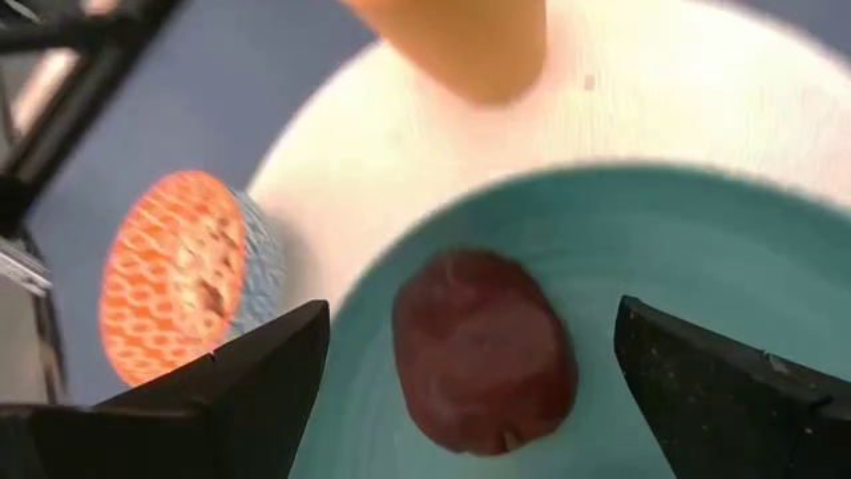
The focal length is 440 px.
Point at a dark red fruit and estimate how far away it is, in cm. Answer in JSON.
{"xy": [486, 363], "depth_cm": 12.9}
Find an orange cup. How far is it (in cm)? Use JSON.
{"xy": [474, 40], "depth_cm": 16.3}
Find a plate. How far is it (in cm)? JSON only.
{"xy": [698, 241], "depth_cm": 15.8}
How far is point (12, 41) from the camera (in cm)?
36.8
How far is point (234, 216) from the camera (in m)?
0.216
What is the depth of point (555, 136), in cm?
20.3
